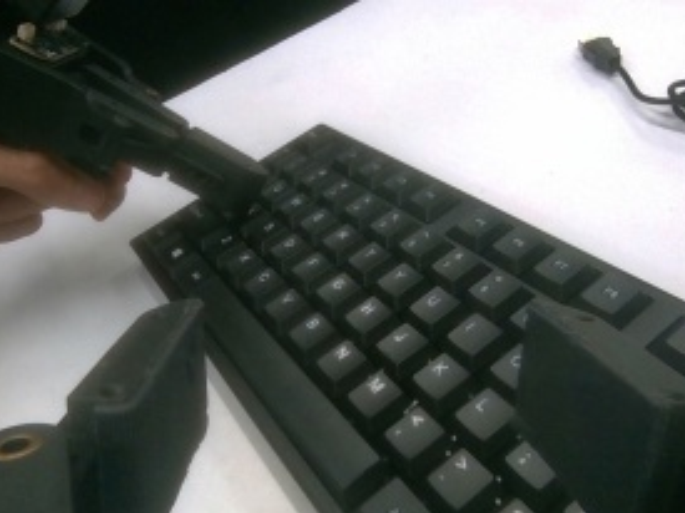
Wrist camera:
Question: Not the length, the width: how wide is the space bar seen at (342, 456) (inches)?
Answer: I'd put it at 0.7 inches.

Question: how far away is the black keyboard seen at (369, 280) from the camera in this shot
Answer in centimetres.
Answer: It's about 21.1 centimetres away.

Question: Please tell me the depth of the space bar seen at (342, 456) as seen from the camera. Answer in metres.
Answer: About 0.162 metres.

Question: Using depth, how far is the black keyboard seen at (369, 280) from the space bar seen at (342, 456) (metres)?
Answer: My estimate is 0.075 metres.

